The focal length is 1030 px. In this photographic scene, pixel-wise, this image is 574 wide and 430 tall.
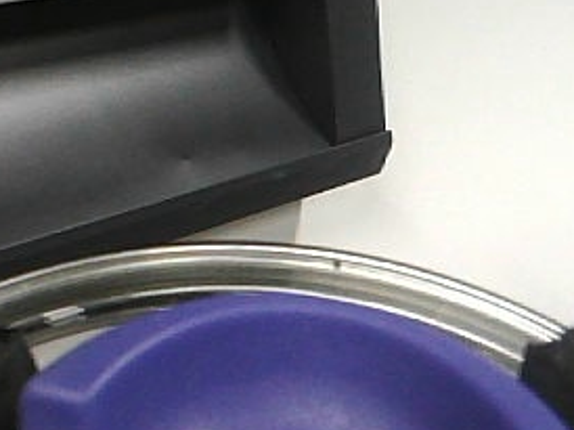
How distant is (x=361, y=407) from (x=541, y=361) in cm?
2.2

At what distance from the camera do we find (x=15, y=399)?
0.101m

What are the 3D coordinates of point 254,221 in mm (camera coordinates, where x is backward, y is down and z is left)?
(-574, 3, 18)

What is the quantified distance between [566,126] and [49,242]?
1.390 ft

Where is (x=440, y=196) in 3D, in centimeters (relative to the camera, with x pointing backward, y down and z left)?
(-65.8, -1.2, -9.8)

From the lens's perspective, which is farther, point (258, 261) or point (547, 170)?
point (547, 170)

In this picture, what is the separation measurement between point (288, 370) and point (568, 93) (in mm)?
659

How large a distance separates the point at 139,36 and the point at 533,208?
0.345m

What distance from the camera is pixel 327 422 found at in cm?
9.9

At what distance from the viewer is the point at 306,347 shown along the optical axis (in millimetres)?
101

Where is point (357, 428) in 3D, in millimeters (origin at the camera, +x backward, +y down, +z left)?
(-99, 20, -7)

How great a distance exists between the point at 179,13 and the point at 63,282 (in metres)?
0.340

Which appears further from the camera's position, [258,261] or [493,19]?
[493,19]

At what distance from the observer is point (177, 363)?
97mm

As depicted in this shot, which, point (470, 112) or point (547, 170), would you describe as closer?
point (470, 112)

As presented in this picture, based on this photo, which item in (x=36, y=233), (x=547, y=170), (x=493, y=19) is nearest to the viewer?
(x=36, y=233)

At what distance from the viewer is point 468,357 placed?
0.101 m

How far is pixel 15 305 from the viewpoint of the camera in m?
0.162

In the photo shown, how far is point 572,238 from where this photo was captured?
74.7 centimetres

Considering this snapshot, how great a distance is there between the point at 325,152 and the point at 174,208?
3.48 inches

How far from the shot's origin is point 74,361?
0.313 ft

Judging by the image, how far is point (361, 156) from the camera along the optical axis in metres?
0.525

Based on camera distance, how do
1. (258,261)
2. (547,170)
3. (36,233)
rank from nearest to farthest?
(258,261) < (36,233) < (547,170)
